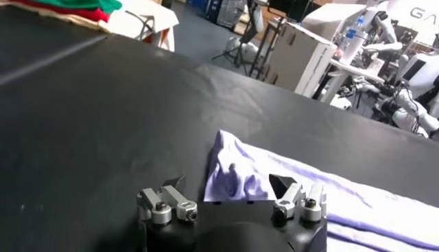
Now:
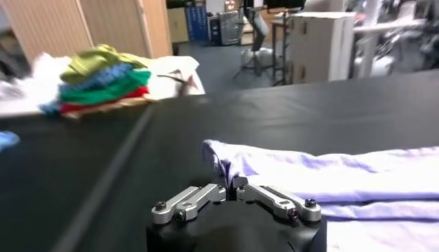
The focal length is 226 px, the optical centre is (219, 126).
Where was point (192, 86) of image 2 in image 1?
[163, 43]
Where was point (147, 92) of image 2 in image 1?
[106, 20]
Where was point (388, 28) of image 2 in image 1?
[357, 73]
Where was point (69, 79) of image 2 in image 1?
out of view
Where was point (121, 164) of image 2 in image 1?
[29, 75]
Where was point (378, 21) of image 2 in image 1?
[352, 64]
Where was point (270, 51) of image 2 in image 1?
[256, 49]
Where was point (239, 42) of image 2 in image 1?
[232, 28]
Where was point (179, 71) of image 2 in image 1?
[153, 18]
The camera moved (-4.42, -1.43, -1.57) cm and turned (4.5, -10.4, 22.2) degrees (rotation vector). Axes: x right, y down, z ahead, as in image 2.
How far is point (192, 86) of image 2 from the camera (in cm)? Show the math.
Same point in image 1: (163, 43)
Lens distortion: small
With the camera's turn undone = (163, 43) rotated by (-4.5, 10.4, -22.2) degrees = (183, 83)
Parallax in x = 183 - 192 = -9 px, too small to triangulate
Estimated depth ≈ 116.4 cm
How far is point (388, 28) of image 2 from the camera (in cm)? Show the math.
Same point in image 1: (357, 73)
Lens distortion: small
With the camera's turn undone = (357, 73) rotated by (-4.5, 10.4, -22.2) degrees = (383, 24)
Parallax in x = 383 - 388 = -5 px, too small to triangulate
Estimated depth ≈ 119.1 cm
